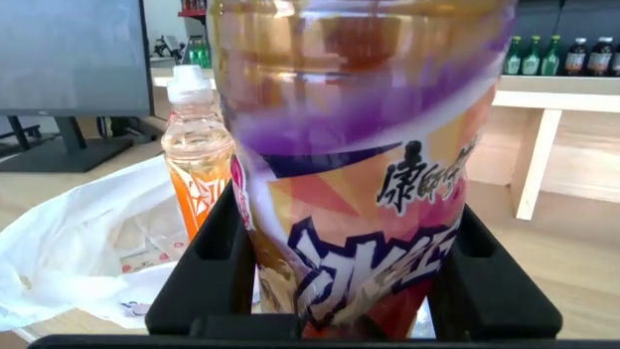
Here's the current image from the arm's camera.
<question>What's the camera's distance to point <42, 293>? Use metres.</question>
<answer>0.299 metres.</answer>
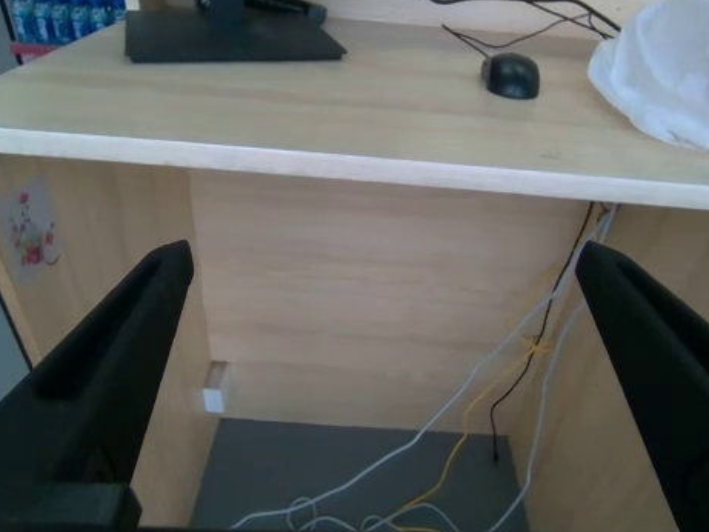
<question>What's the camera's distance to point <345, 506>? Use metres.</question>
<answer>1.146 metres.</answer>
